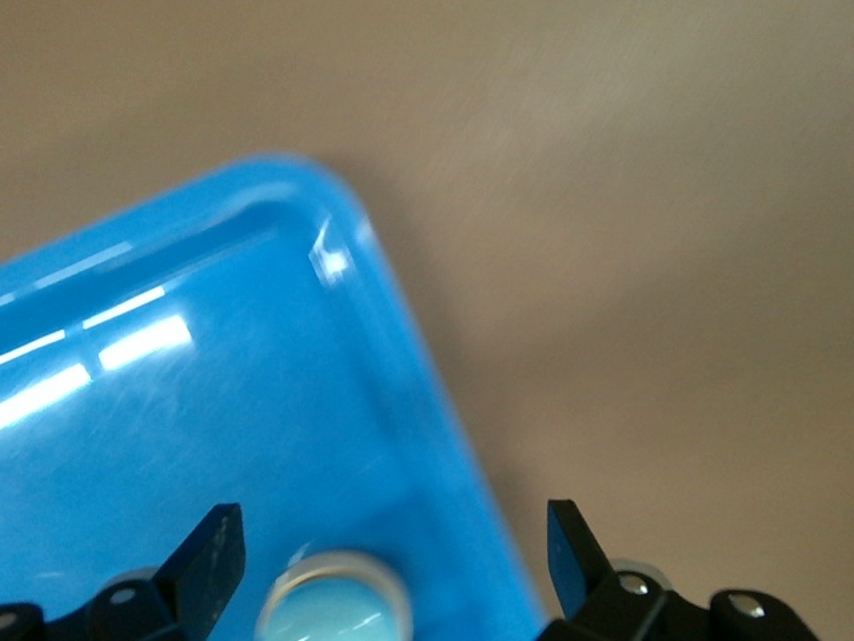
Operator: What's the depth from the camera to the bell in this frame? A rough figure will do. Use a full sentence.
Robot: The photo places the bell at a depth of 214 millimetres.
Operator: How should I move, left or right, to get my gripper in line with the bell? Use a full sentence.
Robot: Horizontally, the bell is offset from the gripper to the left.
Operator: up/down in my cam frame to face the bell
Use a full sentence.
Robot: Aiming the end effector at the bell requires, in the camera image, a move down.
